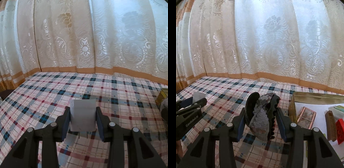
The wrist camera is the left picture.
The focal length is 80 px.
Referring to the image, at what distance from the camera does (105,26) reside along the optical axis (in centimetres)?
22.9

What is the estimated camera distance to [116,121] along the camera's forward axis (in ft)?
0.514

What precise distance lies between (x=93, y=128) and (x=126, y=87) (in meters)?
0.225

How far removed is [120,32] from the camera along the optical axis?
260mm

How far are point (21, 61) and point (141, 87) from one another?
0.639 meters

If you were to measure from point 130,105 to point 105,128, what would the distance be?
0.164 metres

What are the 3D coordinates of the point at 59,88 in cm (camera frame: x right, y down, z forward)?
(-8.8, 1.4, 28.2)

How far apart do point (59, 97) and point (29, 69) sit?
0.353 meters

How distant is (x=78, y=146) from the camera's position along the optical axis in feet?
0.383

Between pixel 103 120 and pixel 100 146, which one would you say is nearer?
pixel 103 120

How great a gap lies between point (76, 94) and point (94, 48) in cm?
19.7

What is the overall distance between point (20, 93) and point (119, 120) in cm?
37.5

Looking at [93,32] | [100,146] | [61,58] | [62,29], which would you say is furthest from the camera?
[61,58]

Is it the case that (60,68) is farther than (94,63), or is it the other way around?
(60,68)

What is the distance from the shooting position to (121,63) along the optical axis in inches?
12.77

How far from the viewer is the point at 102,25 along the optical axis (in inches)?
8.95

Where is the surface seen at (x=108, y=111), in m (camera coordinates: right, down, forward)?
(0.062, 0.067, 0.185)

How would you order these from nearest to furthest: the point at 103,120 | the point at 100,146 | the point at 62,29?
the point at 103,120 → the point at 100,146 → the point at 62,29

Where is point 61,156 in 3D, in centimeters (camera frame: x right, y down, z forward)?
(-4.2, 12.9, 9.6)

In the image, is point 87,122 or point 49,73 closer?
point 87,122

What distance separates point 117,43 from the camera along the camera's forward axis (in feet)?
0.939

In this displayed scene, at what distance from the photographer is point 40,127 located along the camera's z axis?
0.149m

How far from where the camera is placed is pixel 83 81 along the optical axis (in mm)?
312
